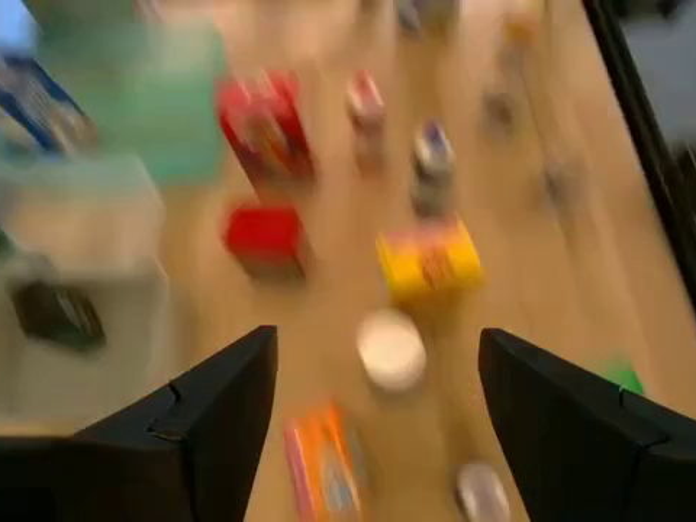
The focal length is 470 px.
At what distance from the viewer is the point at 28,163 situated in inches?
19.50

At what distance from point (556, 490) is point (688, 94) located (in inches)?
72.41

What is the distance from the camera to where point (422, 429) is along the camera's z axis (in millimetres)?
408

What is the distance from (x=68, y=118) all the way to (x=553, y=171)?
0.54 m

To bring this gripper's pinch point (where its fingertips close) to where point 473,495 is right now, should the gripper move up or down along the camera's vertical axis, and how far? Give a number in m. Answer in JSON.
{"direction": "down", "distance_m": 0.129}

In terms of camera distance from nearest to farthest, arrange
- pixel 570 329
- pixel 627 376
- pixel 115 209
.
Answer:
pixel 627 376, pixel 570 329, pixel 115 209

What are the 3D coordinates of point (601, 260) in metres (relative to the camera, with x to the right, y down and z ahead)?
(0.242, -0.001, 0.455)

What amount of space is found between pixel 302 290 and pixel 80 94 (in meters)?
0.42

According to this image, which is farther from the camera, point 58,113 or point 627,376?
point 58,113

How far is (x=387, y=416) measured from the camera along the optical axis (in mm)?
415

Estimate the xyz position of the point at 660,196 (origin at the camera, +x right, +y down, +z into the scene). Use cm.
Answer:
(30.7, -6.4, 46.9)

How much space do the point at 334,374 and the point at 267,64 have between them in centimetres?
40.4

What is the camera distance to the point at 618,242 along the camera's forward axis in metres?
0.46

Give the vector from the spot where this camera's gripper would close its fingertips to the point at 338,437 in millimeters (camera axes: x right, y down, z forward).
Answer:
(-13, 91, 186)

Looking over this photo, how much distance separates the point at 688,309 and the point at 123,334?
53.6 cm

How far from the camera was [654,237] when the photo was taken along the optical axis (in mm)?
460

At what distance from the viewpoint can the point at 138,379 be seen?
445mm

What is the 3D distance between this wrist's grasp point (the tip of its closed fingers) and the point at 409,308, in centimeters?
27.1

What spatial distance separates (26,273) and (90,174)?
12.0 cm

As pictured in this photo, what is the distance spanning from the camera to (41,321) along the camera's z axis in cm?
42.3

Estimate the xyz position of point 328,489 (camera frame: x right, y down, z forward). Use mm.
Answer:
(-12, 138, 281)

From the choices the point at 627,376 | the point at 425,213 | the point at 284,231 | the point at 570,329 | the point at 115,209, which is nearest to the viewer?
the point at 627,376

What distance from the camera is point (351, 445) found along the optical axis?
0.988 feet

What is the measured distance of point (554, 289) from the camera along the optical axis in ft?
1.47

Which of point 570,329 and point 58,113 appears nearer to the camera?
point 570,329

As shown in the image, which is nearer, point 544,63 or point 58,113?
point 58,113

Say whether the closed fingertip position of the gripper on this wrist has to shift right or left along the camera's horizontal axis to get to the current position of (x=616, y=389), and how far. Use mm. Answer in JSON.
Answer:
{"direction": "right", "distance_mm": 36}
